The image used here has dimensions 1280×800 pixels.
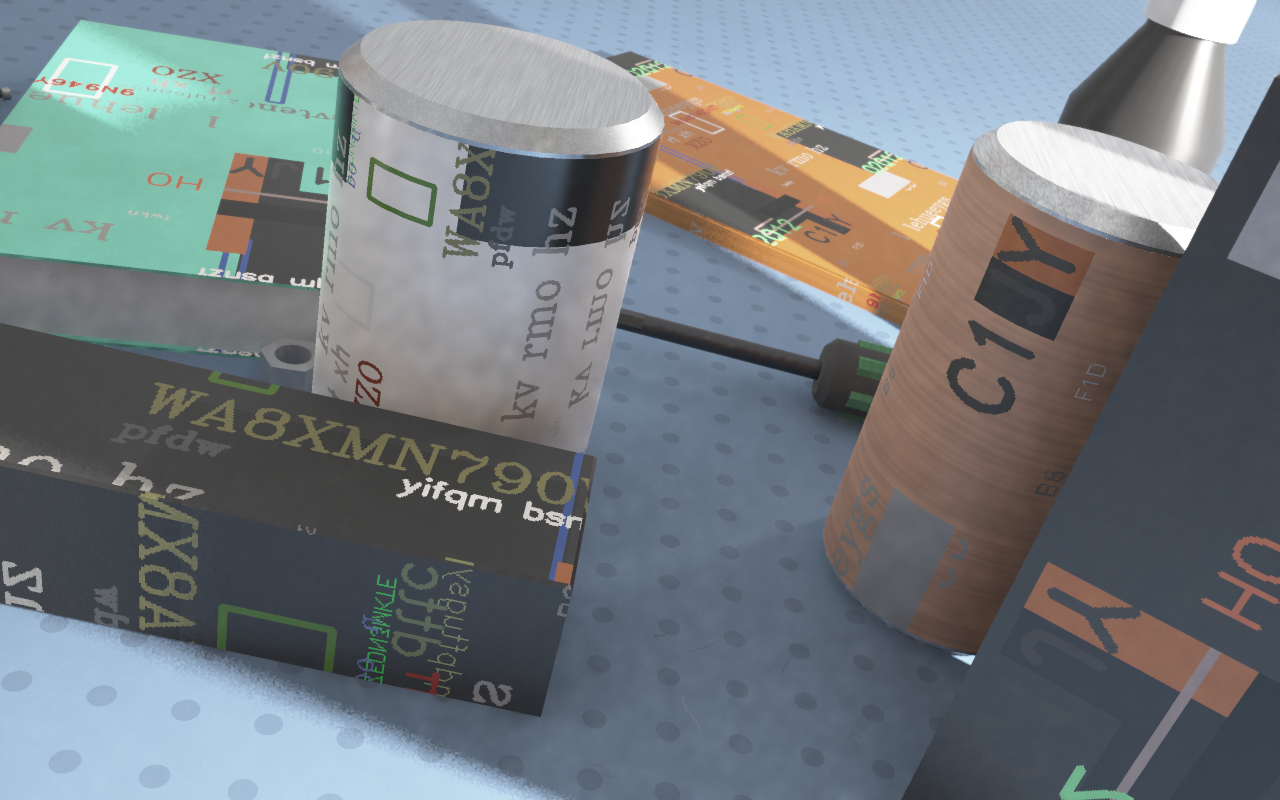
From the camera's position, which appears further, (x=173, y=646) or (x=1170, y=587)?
(x=173, y=646)

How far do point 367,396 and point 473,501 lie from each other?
45 mm

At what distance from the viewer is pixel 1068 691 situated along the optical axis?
0.704 feet

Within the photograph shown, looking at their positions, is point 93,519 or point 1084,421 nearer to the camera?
point 93,519

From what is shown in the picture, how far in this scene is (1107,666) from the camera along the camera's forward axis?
20.9cm

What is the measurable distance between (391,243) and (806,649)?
0.140 m

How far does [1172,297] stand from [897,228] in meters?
0.345

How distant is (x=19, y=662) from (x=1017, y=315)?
8.60 inches

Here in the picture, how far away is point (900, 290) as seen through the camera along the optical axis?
18.21 inches

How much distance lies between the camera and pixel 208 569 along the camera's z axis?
23.7cm

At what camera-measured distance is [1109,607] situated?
0.204 meters

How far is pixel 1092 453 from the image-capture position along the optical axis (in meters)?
0.196

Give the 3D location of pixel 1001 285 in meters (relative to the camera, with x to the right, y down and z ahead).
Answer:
(0.078, -0.025, 0.253)

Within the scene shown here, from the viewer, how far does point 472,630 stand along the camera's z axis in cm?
24.0

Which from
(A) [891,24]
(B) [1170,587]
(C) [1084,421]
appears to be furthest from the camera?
(A) [891,24]

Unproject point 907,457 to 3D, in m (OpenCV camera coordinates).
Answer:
(0.064, 0.014, 0.282)

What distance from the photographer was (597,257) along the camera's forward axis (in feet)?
0.859

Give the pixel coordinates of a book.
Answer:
[167, 193]
